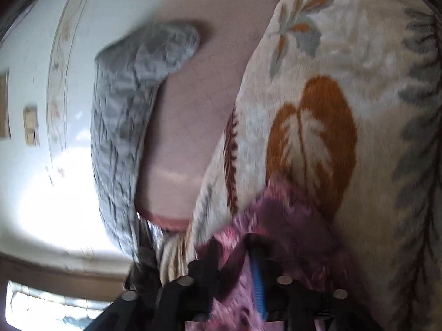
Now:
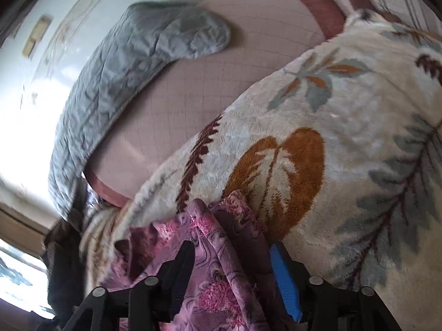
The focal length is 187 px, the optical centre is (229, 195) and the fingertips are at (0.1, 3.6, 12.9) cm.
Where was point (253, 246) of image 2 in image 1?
[310, 226]
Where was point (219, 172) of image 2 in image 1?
[255, 160]
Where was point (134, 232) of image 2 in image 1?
[200, 249]
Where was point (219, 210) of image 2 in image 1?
[265, 200]
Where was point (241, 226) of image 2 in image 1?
[291, 209]
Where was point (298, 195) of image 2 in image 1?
[338, 152]
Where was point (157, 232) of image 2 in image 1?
[219, 243]
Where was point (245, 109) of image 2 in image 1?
[252, 88]
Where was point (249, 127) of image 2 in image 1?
[263, 104]
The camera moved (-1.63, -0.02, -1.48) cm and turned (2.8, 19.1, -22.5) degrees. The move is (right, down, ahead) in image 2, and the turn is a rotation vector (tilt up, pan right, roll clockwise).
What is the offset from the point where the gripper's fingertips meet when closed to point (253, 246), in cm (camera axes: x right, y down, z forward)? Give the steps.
Match in image 1: (310, 226)
Lens distortion: too large to triangulate
Depth ~ 13.8 cm
Right of the camera = (x - centre x) * depth / focal length = (253 - 229) * 13.8 / 187 = 1.8 cm
Down from the camera = (y - centre y) * depth / focal length = (246 - 195) * 13.8 / 187 = 3.8 cm
Offset = (right, down, depth) - fingertips = (1.8, 3.8, 13.8) - (0.1, 3.6, 12.9) = (1.7, 0.2, 0.9) cm
Would the fingertips close on that exact spot? maybe
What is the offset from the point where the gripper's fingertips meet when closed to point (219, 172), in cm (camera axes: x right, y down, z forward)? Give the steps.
Match in image 1: (255, 160)
Lens distortion: too large to triangulate
Depth ~ 22.5 cm
Right of the camera ~ -1.3 cm
Down from the camera ~ -2.9 cm
Offset = (right, down, depth) - fingertips = (-1.3, -2.9, 22.5) - (0.1, 3.6, 12.9) = (-1.4, -6.5, 9.6) cm
Would the fingertips close on that exact spot? no
